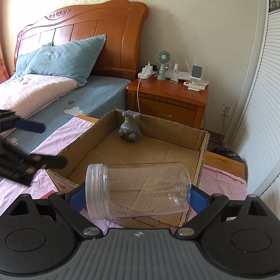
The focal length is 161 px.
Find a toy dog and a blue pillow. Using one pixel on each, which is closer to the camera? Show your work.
Toy dog: at (129, 129), depth: about 37.7 cm
Blue pillow: at (62, 58), depth: about 89.6 cm
Compare the depths: 37.7 < 89.6
Closer: toy dog
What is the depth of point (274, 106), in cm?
54.7
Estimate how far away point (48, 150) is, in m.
0.398
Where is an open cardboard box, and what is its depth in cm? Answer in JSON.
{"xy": [172, 131], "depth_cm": 38.9}
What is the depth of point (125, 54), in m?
0.971
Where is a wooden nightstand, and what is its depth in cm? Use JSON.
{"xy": [166, 95], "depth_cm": 84.8}
